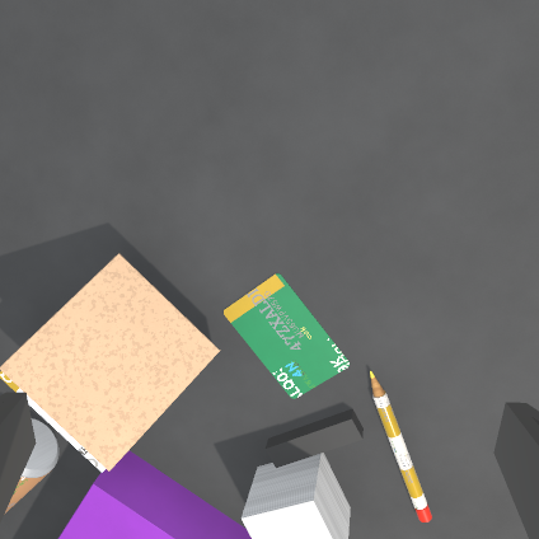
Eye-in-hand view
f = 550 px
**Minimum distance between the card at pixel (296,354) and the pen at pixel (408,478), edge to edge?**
1.5 cm

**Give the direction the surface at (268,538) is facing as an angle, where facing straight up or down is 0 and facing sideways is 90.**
0°

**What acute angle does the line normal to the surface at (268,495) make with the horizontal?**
0°

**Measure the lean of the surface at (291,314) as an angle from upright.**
90°

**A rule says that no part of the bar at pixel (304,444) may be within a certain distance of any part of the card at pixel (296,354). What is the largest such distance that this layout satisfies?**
2.3 cm

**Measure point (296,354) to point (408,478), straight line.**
12.2 cm

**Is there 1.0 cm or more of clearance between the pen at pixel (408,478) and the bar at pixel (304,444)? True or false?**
true

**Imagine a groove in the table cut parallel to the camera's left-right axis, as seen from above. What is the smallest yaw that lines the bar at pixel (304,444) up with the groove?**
29°

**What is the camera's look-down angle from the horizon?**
68°

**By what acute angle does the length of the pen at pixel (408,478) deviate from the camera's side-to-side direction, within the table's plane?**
68°

